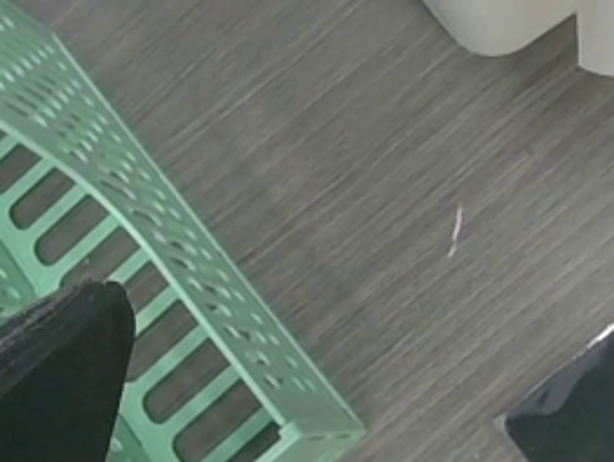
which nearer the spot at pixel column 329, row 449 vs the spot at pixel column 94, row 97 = the spot at pixel column 329, row 449
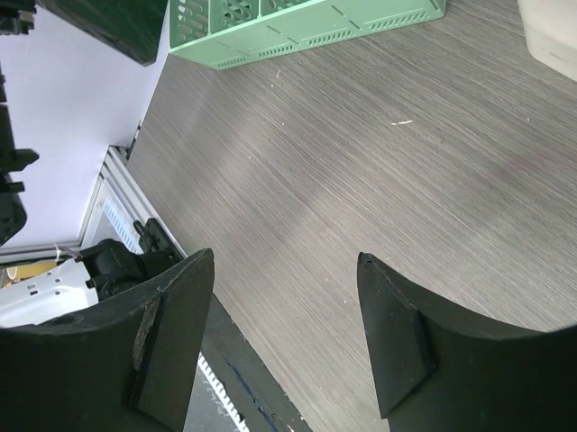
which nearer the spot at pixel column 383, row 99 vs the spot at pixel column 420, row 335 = the spot at pixel column 420, row 335
